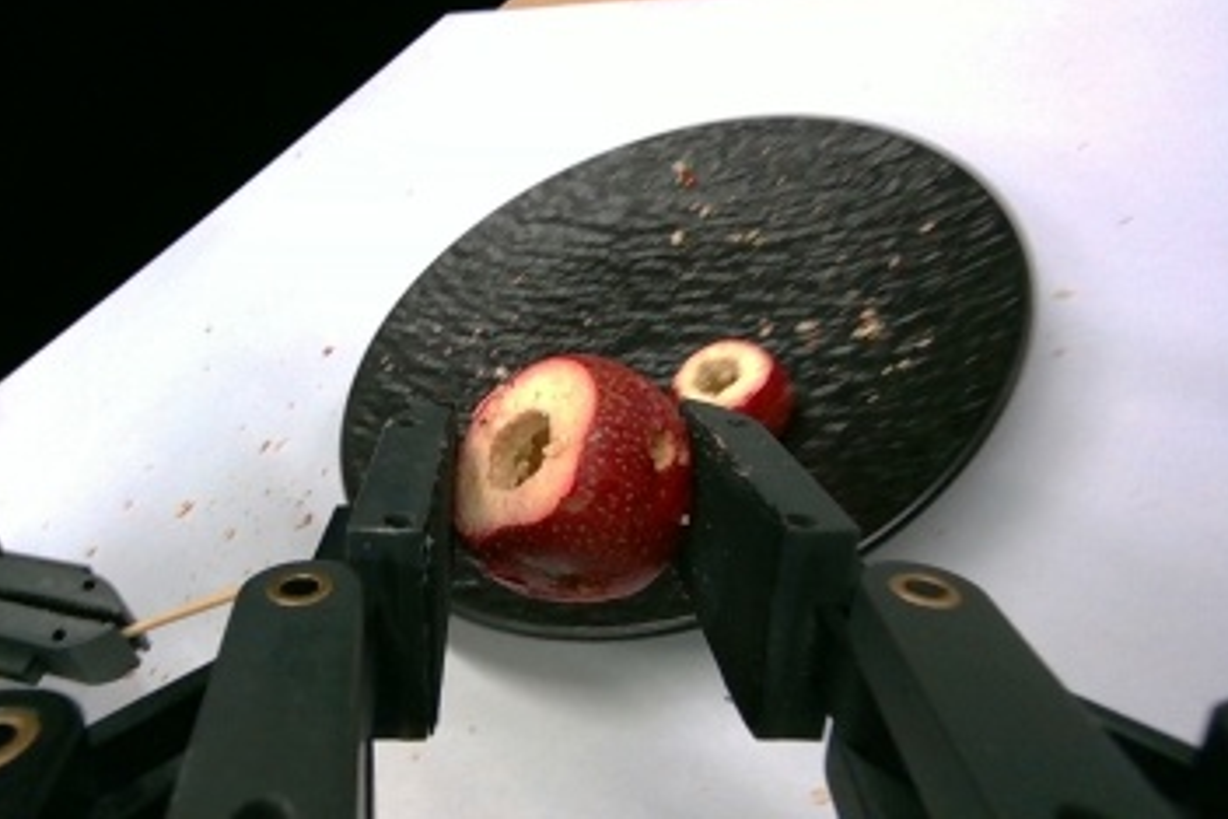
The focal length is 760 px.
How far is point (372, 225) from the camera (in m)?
0.41
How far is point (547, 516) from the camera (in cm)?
8.6
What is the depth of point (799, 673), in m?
0.07
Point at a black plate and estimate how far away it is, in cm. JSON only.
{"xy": [788, 232], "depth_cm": 24.7}
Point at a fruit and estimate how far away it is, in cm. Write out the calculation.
Position in the image: (572, 456)
Edges: (572, 355), (572, 600)
Apparent size = 600 − 355 = 245 px
True size ≈ 3.0 cm
Depth = focal length × true size / apparent size = 760 × 3.0 / 245 = 9.3 cm
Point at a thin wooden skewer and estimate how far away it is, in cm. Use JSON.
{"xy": [201, 603], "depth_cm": 26.2}
